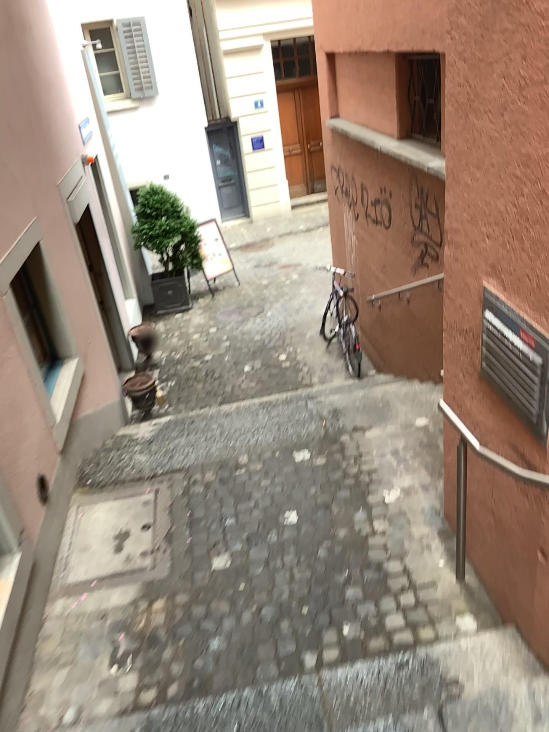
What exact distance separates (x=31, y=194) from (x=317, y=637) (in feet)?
11.5

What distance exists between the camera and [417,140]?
15.3 feet

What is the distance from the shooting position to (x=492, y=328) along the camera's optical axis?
2154mm

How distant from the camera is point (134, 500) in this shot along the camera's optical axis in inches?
152

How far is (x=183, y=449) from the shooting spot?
14.4 feet

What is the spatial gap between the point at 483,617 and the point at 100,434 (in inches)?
123

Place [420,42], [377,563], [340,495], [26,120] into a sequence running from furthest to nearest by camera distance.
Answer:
[26,120] > [420,42] > [340,495] > [377,563]

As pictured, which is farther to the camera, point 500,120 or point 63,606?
point 63,606

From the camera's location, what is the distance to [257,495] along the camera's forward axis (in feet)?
12.3

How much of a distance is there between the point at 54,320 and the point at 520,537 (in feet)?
11.2

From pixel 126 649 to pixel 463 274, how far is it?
222 cm

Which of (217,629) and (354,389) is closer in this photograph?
(217,629)

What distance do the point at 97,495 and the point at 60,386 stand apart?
2.63 feet

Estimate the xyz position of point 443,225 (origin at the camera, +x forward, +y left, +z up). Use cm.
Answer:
(261, -72, 56)

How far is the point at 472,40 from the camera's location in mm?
2012

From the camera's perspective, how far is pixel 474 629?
260cm

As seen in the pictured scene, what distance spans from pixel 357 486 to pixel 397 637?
43.8 inches

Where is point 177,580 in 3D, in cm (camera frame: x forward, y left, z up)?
(317, 50, -115)

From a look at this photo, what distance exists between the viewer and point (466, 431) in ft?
8.22

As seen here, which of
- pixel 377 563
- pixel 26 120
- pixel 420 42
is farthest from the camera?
pixel 26 120

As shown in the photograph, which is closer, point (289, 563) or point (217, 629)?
point (217, 629)

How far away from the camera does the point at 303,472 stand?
3906mm

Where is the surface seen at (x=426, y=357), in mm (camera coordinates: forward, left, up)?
(4750, -1185, 5)
